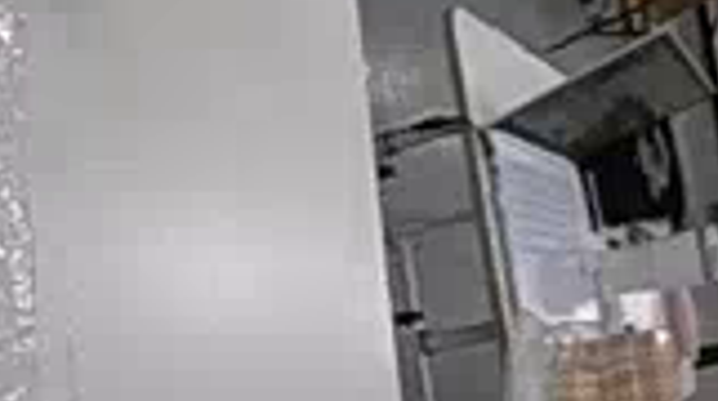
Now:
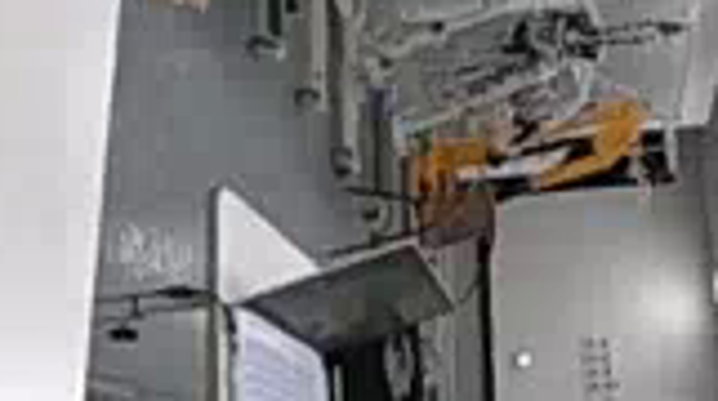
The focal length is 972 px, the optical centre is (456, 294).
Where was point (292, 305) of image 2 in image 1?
[543, 118]
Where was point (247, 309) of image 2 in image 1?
[500, 130]
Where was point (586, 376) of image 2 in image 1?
out of view
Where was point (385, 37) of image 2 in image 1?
out of view
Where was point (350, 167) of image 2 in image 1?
out of view
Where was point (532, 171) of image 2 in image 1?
out of view
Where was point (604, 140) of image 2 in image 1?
out of view
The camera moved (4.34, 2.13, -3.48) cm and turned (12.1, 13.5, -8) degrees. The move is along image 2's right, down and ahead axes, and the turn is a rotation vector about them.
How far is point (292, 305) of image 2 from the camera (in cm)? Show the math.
In image 1: (543, 118)
Lens distortion: small
Corrected for the turn = (543, 118) rotated by (-12.1, -13.5, 8) degrees = (322, 323)
Disparity in x = 322 − 292 = 30 px
Pixels from centre = 322 − 456 = -134 px
Depth = (focal length × move right − pixels from centre × move ahead) ÷ disparity = (972 × 4.34 − (-134) × (-3.48)) ÷ 30 = (4218.48 − 466.32) ÷ 30 = 3752.16 ÷ 30 = 125.1 cm
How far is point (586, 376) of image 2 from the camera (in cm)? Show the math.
In image 1: out of view, so can't triangulate
Estimated depth ≈ 1105.8 cm
